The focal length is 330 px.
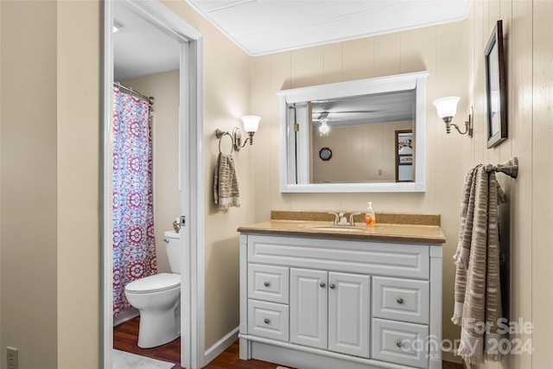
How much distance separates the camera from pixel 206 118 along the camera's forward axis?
89.2 inches

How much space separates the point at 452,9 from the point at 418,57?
1.16 feet

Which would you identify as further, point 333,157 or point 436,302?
point 333,157

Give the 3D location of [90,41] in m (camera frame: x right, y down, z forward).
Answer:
(-0.83, -0.64, 1.45)

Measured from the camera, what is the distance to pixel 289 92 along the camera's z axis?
2.72 metres

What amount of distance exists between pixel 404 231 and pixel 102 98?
1.86 metres

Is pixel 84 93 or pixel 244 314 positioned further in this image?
pixel 244 314

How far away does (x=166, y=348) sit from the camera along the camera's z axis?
8.01 feet

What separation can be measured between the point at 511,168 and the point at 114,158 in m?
2.79

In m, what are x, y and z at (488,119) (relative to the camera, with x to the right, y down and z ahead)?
(0.91, -0.28, 1.40)

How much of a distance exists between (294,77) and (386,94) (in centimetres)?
78

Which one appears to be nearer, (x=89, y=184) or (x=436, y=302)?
(x=89, y=184)

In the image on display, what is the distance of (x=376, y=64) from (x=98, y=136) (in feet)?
6.61

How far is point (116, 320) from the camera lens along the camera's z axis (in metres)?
2.95

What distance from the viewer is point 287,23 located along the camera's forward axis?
236 centimetres

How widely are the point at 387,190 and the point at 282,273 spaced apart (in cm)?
100

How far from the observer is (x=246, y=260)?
2.27m

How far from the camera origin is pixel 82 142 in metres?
1.42

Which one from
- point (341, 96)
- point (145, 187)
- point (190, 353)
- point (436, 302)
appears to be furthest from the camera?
point (145, 187)

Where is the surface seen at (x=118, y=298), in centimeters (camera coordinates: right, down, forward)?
(-141, 102, 291)

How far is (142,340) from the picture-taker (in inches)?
96.7

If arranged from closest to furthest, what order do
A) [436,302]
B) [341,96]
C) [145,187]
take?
1. [436,302]
2. [341,96]
3. [145,187]

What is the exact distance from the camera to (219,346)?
237cm
